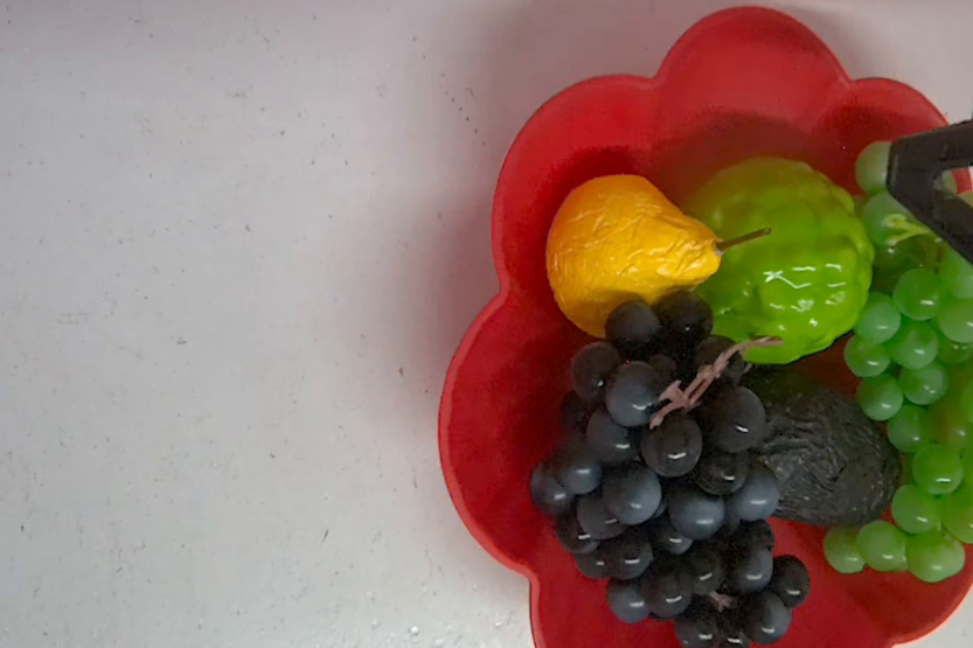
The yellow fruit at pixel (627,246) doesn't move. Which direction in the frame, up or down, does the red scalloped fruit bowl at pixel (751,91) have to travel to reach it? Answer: down
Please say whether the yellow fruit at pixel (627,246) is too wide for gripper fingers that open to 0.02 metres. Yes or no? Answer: Yes.
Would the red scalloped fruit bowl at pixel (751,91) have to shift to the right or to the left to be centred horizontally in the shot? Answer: left
